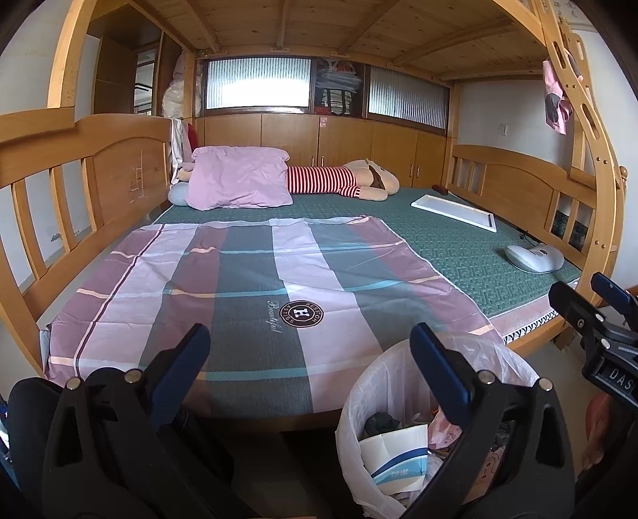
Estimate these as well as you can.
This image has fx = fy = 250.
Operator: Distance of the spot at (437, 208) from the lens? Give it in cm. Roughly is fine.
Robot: The depth is 122 centimeters.
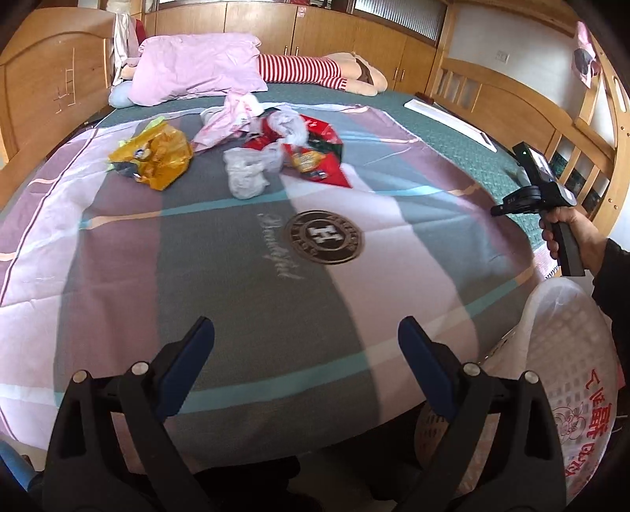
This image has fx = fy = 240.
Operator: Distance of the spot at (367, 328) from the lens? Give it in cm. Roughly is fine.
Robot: The depth is 18 centimeters.
